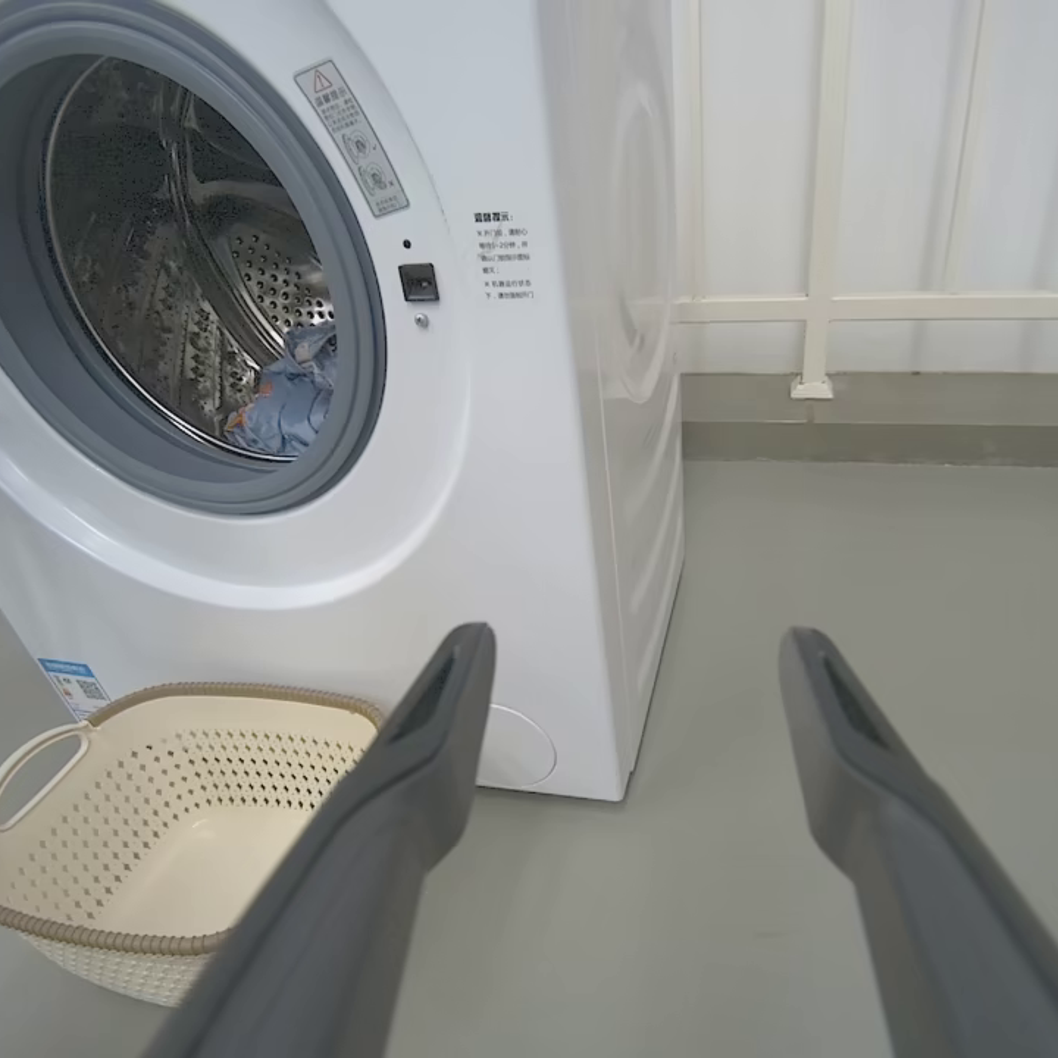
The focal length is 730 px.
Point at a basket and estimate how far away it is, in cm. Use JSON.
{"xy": [122, 872], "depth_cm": 61.5}
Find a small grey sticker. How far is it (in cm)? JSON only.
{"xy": [338, 108], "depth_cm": 39.0}
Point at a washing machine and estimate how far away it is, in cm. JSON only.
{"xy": [175, 284], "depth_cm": 70.8}
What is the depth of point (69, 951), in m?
0.438
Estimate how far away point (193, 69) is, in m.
0.388
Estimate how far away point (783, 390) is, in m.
1.314
